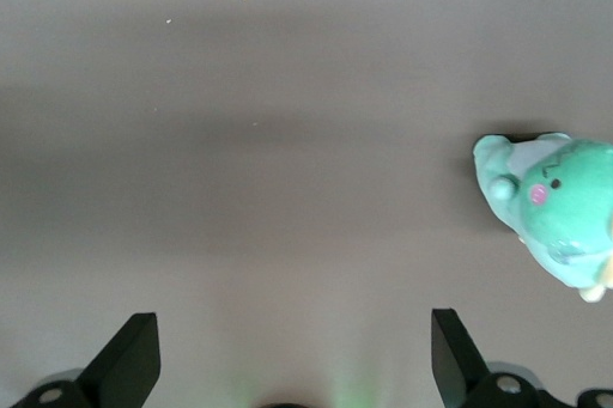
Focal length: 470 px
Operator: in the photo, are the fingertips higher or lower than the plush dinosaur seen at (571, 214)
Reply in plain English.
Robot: The fingertips are lower in the photo.
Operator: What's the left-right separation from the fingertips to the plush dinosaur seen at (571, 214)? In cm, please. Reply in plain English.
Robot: Lining my fingers up with the plush dinosaur seen at (571, 214) takes a sideways move of 20.1 cm right.
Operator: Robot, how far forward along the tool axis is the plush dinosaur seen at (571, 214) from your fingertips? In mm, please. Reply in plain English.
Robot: To be level with the plush dinosaur seen at (571, 214), the gripper must still advance 187 mm.
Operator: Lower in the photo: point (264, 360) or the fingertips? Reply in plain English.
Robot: Point (264, 360) is lower in the photo.
